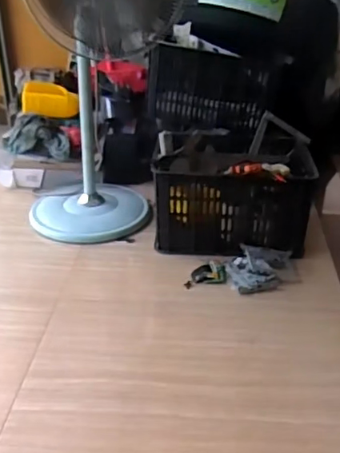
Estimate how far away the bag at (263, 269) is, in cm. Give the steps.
Edges: (226, 272), (293, 272)
Physical span ≈ 20.3 cm
Span in the image = 293 - 226 = 67 px
Focal length ≈ 520 px
Depth = focal length * physical span / span in the image = 520 * 20.3 / 67 = 157.6 cm
